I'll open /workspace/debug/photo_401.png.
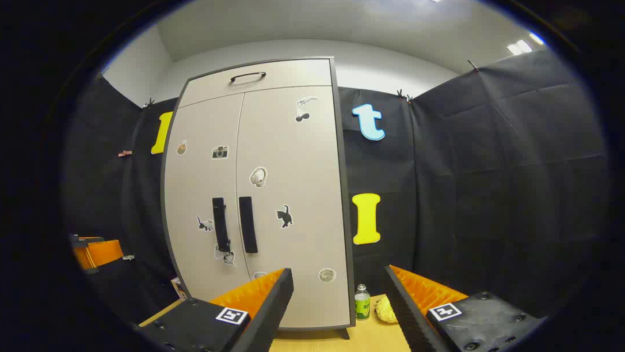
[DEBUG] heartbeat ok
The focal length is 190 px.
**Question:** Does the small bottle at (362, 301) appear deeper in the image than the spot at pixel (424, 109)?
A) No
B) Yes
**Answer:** A) No

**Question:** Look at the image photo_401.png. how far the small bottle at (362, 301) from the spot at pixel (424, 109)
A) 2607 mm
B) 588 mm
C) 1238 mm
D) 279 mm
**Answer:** C) 1238 mm

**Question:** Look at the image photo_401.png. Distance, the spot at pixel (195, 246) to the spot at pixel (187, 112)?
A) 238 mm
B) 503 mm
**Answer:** B) 503 mm

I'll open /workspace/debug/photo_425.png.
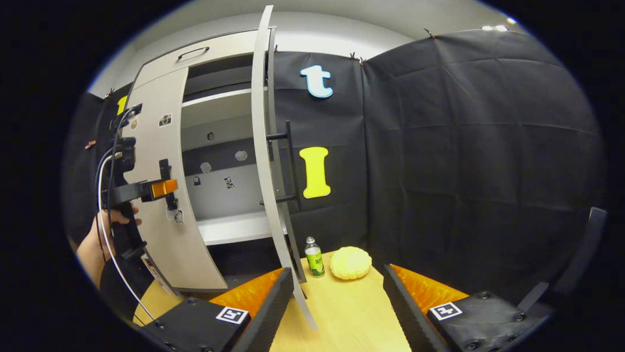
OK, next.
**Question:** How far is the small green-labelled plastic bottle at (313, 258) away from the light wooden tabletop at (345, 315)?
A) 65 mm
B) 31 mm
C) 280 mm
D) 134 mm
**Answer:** C) 280 mm

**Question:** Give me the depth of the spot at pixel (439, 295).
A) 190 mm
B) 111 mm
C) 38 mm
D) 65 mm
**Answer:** D) 65 mm

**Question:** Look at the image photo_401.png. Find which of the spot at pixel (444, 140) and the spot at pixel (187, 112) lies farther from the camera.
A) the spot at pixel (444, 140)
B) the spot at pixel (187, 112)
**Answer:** A) the spot at pixel (444, 140)

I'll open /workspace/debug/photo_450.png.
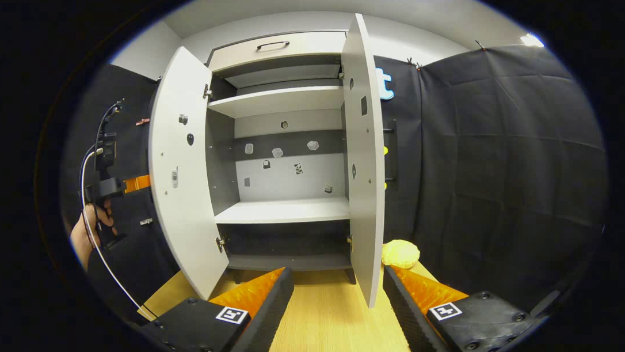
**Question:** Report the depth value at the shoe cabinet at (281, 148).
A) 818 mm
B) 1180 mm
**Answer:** A) 818 mm

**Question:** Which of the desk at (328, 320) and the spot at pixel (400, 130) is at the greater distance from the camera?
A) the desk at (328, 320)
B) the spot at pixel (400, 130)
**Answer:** B) the spot at pixel (400, 130)

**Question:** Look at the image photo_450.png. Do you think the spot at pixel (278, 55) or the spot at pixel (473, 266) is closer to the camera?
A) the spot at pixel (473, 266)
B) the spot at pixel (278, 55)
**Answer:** B) the spot at pixel (278, 55)

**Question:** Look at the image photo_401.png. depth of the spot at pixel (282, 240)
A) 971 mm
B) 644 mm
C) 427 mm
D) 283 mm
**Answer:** C) 427 mm

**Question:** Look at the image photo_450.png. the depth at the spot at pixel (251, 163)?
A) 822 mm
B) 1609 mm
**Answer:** A) 822 mm

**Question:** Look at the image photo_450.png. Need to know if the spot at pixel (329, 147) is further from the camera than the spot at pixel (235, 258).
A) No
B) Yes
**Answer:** B) Yes

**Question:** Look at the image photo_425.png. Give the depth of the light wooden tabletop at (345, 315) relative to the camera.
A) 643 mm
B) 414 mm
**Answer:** B) 414 mm

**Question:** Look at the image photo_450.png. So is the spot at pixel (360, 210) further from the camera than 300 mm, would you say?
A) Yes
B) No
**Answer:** A) Yes

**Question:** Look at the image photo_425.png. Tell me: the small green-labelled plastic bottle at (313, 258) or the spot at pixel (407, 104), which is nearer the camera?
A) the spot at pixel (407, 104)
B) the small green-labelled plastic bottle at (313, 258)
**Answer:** B) the small green-labelled plastic bottle at (313, 258)

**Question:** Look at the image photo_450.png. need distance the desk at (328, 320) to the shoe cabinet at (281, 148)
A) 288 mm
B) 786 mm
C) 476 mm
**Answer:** B) 786 mm

